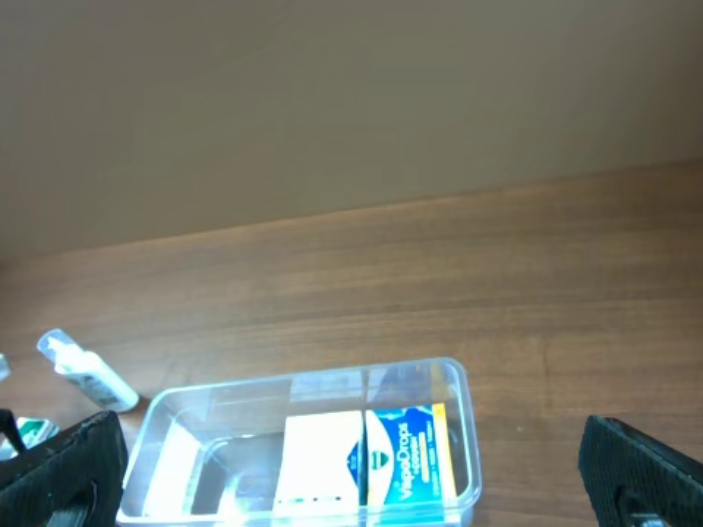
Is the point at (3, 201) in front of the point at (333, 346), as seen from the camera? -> No
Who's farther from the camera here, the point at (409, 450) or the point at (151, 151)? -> The point at (151, 151)
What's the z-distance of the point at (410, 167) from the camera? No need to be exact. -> Around 0.73 meters
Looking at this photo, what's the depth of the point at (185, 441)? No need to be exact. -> Around 0.52 meters
